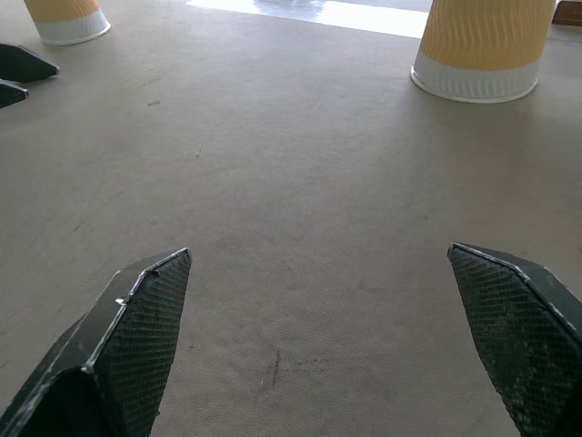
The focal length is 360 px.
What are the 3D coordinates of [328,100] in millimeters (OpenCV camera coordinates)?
(30, -82, 250)

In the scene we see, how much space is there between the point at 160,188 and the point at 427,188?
5.61 inches

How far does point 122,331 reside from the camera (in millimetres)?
63

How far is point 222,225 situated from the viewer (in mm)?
177

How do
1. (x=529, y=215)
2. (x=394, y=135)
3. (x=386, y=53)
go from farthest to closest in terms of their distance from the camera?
(x=386, y=53)
(x=394, y=135)
(x=529, y=215)

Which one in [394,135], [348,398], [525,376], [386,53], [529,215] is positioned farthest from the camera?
[386,53]

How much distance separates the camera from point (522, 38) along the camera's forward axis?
21.0 cm

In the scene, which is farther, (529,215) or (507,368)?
(529,215)

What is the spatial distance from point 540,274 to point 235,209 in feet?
0.446

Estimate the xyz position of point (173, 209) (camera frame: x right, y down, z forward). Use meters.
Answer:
(-0.059, -0.005, 0.187)

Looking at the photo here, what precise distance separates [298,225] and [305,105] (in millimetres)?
112

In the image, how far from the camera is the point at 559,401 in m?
0.062

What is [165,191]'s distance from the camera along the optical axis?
0.197 meters

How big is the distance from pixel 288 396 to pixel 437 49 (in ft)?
0.749

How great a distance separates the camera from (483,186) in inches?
6.99

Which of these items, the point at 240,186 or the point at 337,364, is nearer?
the point at 337,364

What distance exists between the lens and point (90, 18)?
355 mm

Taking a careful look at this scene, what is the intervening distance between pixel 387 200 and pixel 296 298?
70 mm

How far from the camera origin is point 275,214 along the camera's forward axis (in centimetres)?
17.9

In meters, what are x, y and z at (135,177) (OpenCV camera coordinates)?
(-0.087, -0.024, 0.208)

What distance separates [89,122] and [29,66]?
0.302ft

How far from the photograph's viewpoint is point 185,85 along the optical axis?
0.282m

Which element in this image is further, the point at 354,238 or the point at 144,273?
the point at 354,238
